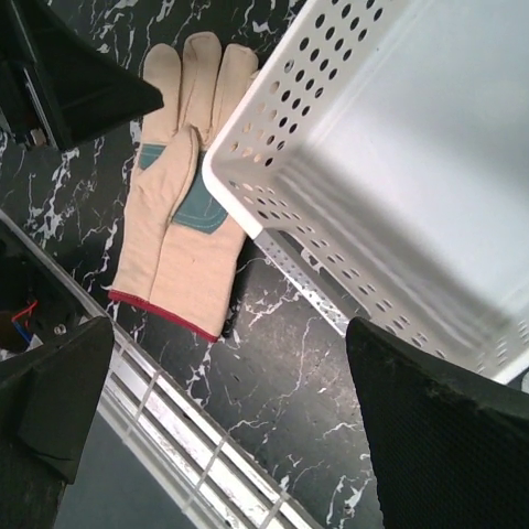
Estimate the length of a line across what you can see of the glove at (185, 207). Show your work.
True size ~ 25.1 cm
Endpoints: (169, 319), (212, 33)
Size in pixels = sqrt((212 - 169)**2 + (319 - 33)**2) = 289 px
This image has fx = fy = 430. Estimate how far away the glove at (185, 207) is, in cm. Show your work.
Distance = focal length * true size / size in pixels = 430 * 25.1 / 289 = 37.3 cm
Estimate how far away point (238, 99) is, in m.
0.352
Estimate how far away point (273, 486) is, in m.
0.354
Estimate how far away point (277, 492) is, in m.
0.353
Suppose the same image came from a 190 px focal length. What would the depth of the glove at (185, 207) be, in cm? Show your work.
Distance = focal length * true size / size in pixels = 190 * 25.1 / 289 = 16.5 cm
